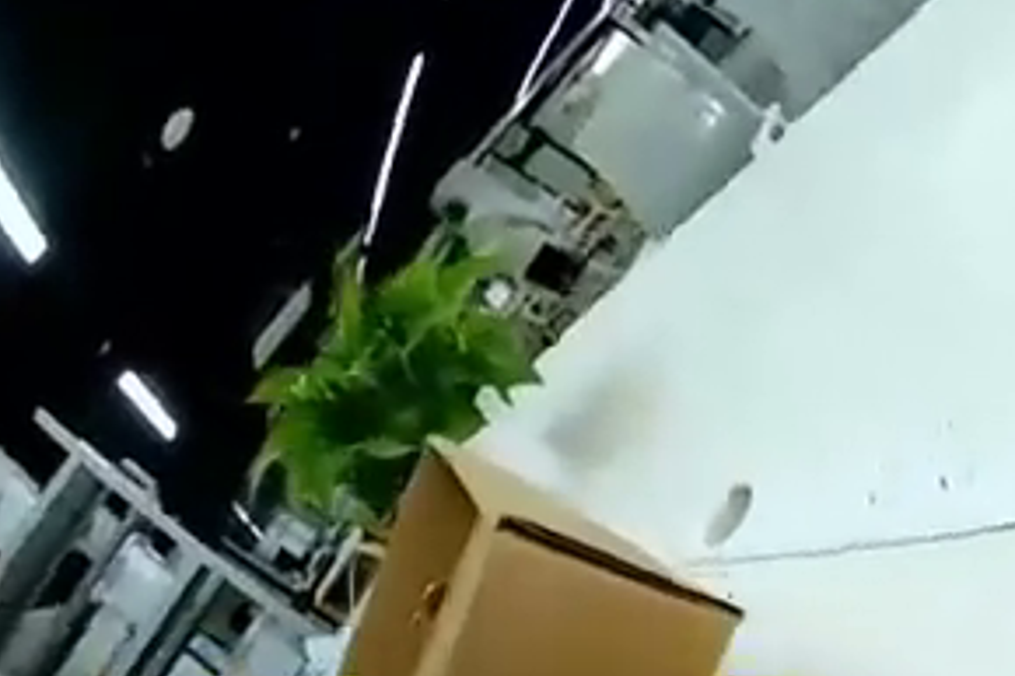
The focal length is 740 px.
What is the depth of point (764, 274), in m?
0.621
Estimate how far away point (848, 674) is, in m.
0.235
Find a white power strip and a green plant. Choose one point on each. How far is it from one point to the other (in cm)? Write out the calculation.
White power strip: pixel (939, 471), depth: about 25.9 cm
Green plant: pixel (397, 383), depth: about 75.2 cm
Offset in the image plane: about 28.7 cm
Depth offset = 75.2 - 25.9 = 49.3 cm
Distance = sqrt(offset in the image plane^2 + depth offset^2) = sqrt(28.7^2 + 49.3^2) = 57.0 cm
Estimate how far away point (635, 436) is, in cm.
68.1
